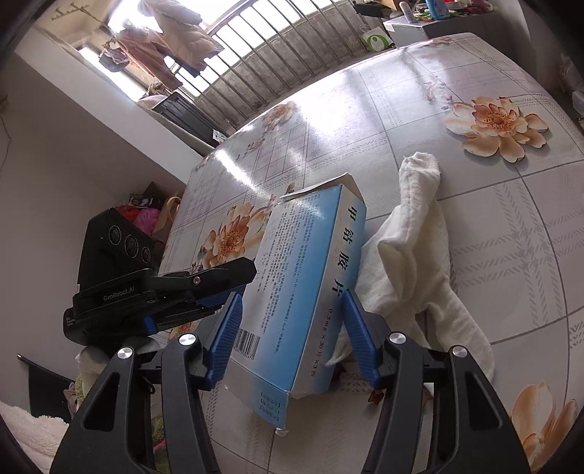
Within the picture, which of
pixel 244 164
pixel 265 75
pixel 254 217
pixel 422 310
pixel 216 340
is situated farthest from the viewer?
pixel 265 75

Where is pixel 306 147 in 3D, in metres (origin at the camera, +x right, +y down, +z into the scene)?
(0.021, -0.115, 0.259)

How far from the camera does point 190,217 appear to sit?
0.399m

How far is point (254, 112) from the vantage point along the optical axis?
218.4 centimetres

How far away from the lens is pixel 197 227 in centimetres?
35.5

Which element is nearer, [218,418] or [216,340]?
[216,340]

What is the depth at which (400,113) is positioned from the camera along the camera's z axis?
0.188m

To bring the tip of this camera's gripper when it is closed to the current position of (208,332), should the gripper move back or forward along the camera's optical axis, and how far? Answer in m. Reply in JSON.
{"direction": "back", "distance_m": 0.045}

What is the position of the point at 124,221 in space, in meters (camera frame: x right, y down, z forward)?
(-0.155, -0.018, 0.169)

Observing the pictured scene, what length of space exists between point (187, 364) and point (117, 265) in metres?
0.148

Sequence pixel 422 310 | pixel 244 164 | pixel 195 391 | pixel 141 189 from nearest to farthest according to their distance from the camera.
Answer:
1. pixel 195 391
2. pixel 422 310
3. pixel 244 164
4. pixel 141 189

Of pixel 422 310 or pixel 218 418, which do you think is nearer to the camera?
pixel 422 310

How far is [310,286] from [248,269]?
0.048 meters

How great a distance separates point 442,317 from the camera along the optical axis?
9.8 centimetres

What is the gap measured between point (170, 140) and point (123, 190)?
45.5cm

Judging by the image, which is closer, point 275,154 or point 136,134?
point 275,154

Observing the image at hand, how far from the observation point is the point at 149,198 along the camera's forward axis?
1.224 m

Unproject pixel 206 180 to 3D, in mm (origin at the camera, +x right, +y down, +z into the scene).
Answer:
(-175, -128, 438)

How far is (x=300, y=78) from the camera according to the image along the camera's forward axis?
1814 mm

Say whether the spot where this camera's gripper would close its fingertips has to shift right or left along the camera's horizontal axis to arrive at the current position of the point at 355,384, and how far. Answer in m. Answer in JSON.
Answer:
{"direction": "right", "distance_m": 0.038}

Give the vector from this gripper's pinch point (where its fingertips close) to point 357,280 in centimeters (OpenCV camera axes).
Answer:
(4.0, -1.2, 0.3)

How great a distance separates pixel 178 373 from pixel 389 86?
1.101ft

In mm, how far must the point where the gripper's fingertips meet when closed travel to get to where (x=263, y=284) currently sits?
28

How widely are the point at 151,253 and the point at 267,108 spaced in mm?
2235

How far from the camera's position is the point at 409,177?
0.116 metres

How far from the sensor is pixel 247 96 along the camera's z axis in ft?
6.606

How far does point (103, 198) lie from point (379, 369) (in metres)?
1.701
